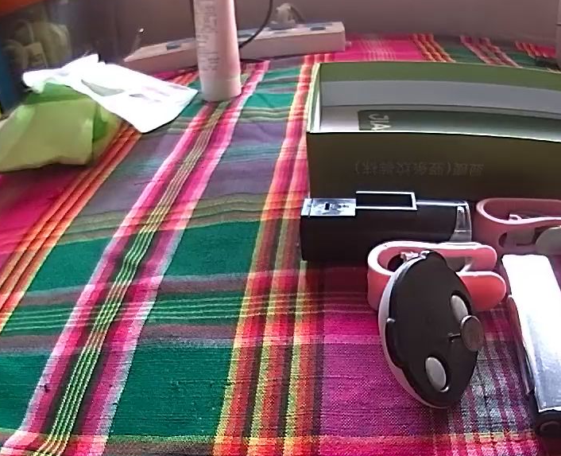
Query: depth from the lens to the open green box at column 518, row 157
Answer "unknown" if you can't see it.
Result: 20.7 cm
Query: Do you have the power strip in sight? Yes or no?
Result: yes
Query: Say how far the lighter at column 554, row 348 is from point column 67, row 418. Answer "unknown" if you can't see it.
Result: 16.2 cm
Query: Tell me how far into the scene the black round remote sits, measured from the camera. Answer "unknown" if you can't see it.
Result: 12.8 cm
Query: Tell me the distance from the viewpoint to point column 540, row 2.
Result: 57.7 cm
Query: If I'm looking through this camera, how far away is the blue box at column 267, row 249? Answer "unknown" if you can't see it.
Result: unknown
